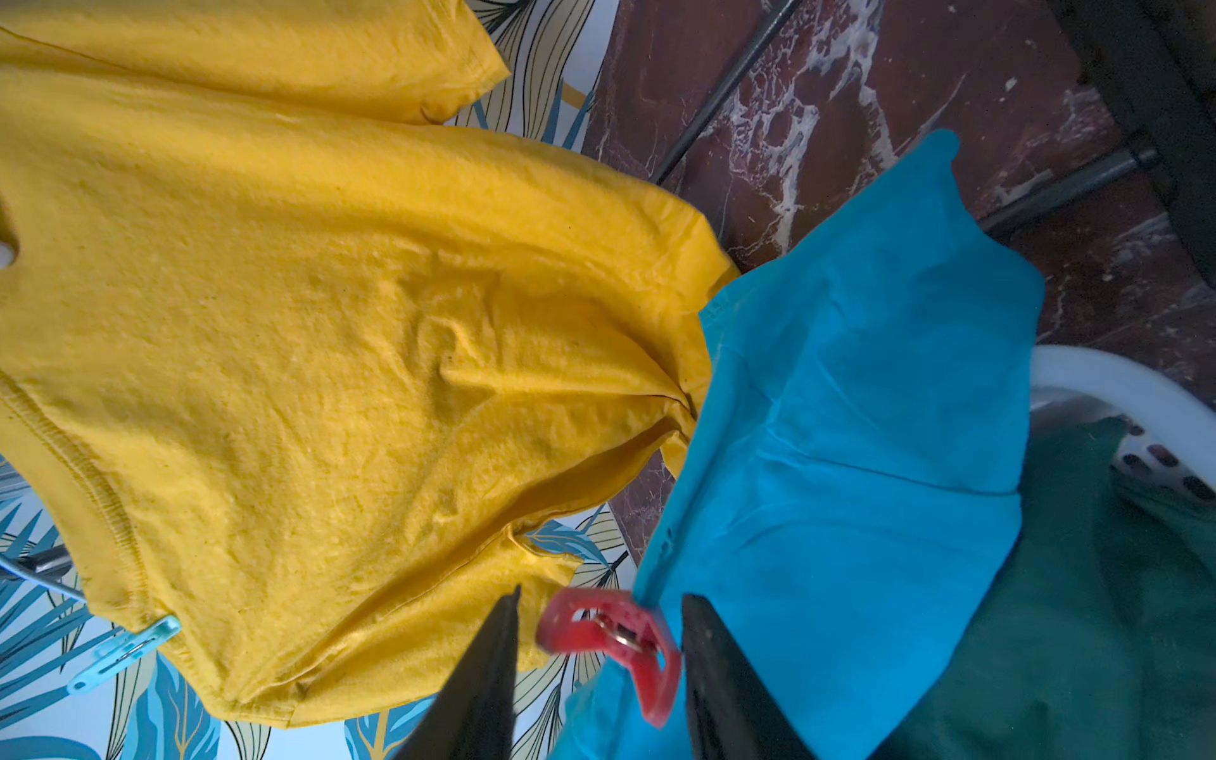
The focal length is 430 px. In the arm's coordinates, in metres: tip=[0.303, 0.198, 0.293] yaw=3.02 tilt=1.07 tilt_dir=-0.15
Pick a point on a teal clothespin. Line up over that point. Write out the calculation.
Teal clothespin: at (120, 653)
Where the gripper would land: (1085, 362)
Gap right in the image ≈ -0.238 m
Gap up in the image ≈ -0.178 m
Image right, in the arm's axes = (cos(yaw), sin(yaw)) = (cos(3.02), sin(3.02)) = (-0.993, 0.121)
Image up, in the arm's axes = (-sin(yaw), cos(yaw)) = (-0.121, -0.993)
Move = gap right * image right + gap up * image up = -0.238 * (-0.993, 0.121) + (-0.178) * (-0.121, -0.993) = (0.258, 0.148) m
Target = tip + move = (0.303, 0.198) + (0.258, 0.148) = (0.561, 0.346) m
Length of the move = sqrt(0.258^2 + 0.148^2) = 0.297 m
Lined up before moving (within 0.02 m)? 0.297 >= 0.02, so no
